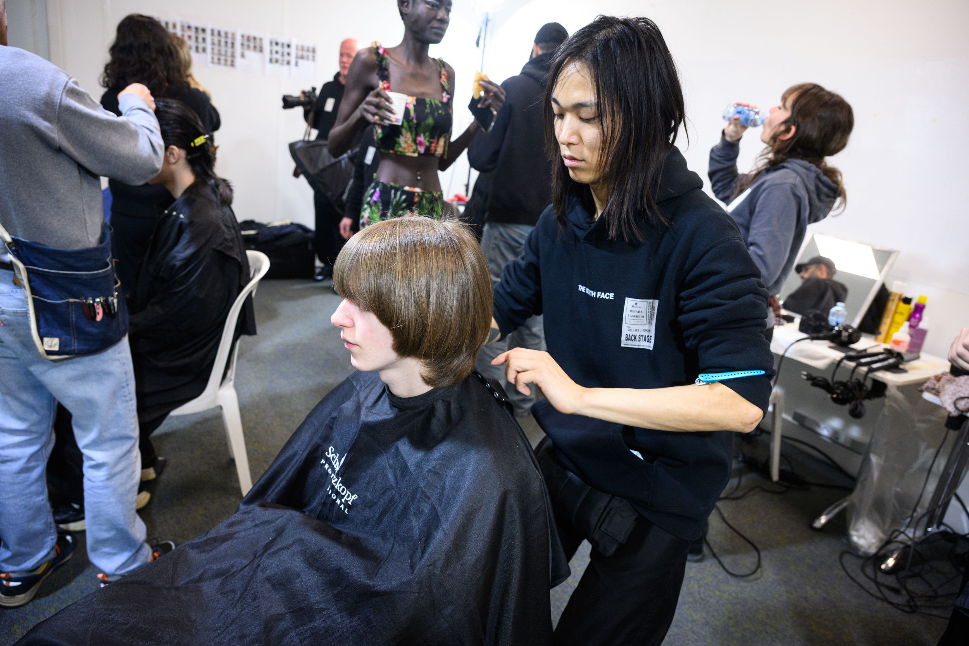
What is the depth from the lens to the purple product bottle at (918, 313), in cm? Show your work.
Edges: (925, 295), (911, 328)
Actual span across the view ≈ 14.6 cm
Apparent span = √((925 - 911)² + (328 - 295)²) = 36 px
Focal length ≈ 560 px
Distance from the camera = focal length × actual span / apparent span = 560 × 14.6 / 36 = 227.1 cm
